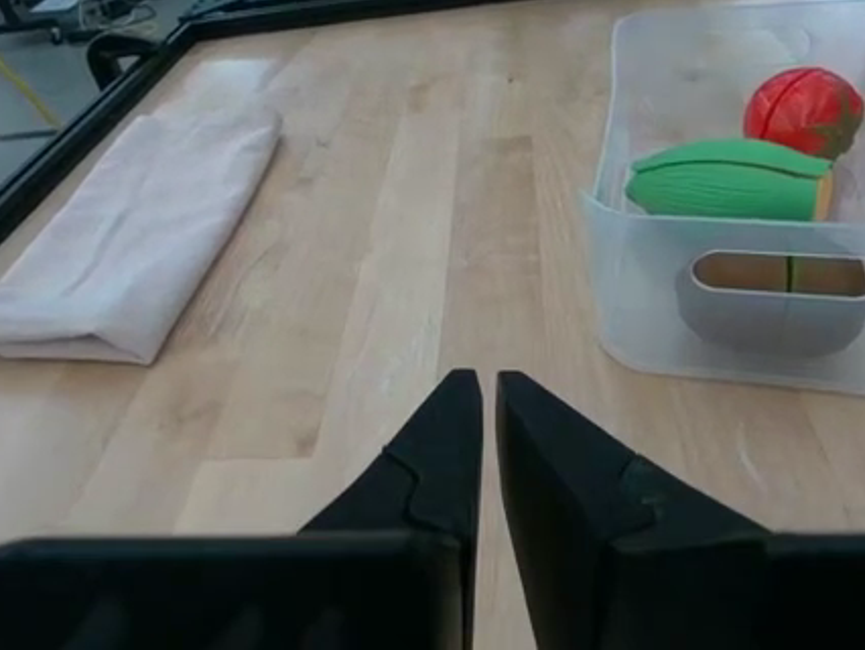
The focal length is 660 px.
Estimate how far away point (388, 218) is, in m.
0.380
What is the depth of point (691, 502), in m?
0.064
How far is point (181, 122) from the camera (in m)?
0.479
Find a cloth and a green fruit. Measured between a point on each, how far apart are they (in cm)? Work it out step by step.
Cloth: pixel (86, 303), depth ~ 32.9 cm
Green fruit: pixel (725, 179), depth ~ 28.5 cm
Gap in the image plane ~ 30.7 cm
Depth gap = 32.9 - 28.5 = 4.4 cm
Straight-line distance = sqrt(gap in the image plane**2 + depth gap**2) = sqrt(30.7**2 + 4.4**2) = 31.0 cm
